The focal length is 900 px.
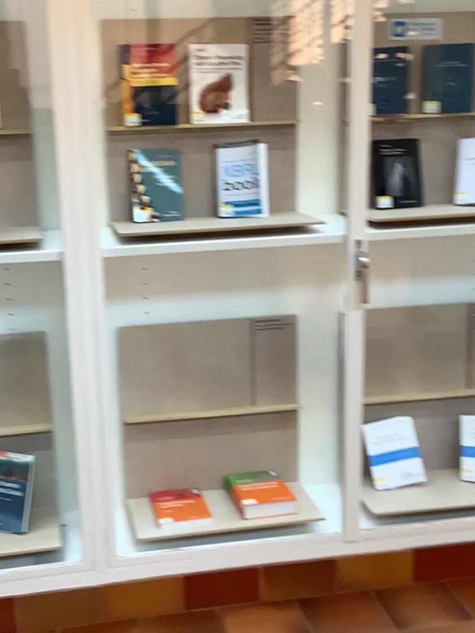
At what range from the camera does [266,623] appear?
8.93 feet

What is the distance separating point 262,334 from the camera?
9.97 feet

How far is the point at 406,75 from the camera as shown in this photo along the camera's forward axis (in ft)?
9.45

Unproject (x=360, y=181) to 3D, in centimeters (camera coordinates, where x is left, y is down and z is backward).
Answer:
(-36, -39, -265)

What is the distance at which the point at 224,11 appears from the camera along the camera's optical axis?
2759 millimetres

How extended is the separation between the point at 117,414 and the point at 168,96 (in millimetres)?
1037

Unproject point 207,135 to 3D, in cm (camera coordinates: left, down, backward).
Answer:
(9, -57, -280)

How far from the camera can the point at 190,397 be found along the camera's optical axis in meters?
3.03

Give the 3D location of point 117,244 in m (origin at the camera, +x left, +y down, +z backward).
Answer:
(0.34, -0.21, -2.59)

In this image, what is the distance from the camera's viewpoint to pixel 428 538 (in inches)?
117

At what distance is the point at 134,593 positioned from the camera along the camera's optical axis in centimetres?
277

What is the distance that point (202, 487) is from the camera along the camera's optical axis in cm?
307

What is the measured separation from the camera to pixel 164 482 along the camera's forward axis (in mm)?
3064
